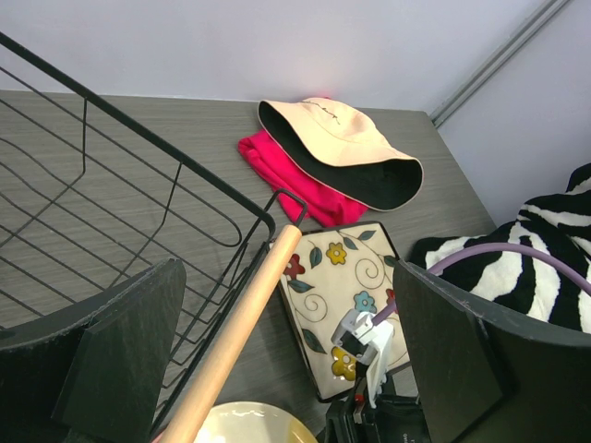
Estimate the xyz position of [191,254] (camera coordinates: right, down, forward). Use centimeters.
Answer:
(-13.8, 4.1, 47.9)

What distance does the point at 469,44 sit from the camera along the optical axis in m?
0.748

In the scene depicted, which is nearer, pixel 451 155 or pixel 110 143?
pixel 110 143

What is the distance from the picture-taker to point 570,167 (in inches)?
27.88

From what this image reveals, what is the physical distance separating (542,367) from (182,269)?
12.4 cm

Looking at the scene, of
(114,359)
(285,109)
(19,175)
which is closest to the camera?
(114,359)

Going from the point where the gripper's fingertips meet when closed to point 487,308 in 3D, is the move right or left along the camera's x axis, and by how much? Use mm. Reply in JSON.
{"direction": "right", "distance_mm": 52}

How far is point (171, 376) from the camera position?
1.307 feet

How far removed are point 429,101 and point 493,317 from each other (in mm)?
911

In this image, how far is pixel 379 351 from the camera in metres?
0.306

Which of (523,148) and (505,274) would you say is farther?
(523,148)

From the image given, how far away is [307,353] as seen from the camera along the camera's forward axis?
428 millimetres

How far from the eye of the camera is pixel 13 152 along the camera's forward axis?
0.446 metres

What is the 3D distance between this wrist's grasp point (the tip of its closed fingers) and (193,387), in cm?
13.0

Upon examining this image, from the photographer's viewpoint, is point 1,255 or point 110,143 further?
point 110,143

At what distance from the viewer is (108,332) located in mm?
88

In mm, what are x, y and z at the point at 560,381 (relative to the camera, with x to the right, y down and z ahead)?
(42, 25, 57)

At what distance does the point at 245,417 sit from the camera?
15.76 inches

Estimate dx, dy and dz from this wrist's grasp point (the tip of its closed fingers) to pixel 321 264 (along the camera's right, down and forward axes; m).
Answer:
(0.038, 0.038, 0.355)

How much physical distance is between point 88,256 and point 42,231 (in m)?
0.058

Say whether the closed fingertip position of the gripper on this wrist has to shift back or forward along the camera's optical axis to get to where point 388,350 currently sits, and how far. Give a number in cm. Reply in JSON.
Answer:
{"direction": "forward", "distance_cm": 17.2}

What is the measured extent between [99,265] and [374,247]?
0.375 meters

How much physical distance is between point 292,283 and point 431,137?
599 mm

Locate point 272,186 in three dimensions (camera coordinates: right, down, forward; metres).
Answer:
(-0.038, -0.059, 0.587)

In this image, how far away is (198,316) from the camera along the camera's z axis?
0.434m

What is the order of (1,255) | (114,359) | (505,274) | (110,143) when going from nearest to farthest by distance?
(114,359) → (1,255) → (110,143) → (505,274)

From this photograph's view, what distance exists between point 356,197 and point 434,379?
529mm
